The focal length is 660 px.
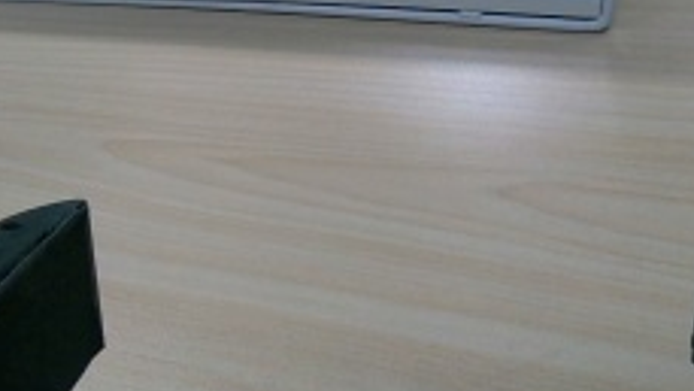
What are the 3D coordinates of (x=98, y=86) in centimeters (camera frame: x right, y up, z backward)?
(-10.9, 4.8, -28.7)

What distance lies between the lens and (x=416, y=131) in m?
0.237

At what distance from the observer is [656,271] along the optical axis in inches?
6.95

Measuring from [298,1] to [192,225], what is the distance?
0.532 ft

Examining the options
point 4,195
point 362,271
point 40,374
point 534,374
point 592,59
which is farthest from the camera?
point 592,59

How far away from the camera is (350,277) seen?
184mm

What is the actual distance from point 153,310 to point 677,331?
0.134 metres

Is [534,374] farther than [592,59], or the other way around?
[592,59]

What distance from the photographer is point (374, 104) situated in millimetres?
254

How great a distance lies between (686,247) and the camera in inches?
7.19

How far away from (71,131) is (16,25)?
5.25 inches

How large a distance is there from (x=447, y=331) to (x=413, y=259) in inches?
1.07

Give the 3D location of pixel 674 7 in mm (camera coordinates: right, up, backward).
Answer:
(147, 84, -296)

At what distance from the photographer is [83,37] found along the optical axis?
33.0 centimetres

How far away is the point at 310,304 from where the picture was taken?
0.177 m

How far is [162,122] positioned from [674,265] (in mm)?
185

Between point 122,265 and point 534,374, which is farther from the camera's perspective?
point 122,265

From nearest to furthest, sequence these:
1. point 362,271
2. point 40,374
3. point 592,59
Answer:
point 40,374, point 362,271, point 592,59

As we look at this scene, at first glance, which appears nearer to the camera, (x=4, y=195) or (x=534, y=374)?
(x=534, y=374)

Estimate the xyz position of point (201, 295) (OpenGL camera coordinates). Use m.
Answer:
(-0.040, -0.028, -0.183)

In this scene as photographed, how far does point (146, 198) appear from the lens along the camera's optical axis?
0.720 ft

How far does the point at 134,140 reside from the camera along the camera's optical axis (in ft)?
0.815

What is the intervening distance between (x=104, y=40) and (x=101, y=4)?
5.2 centimetres
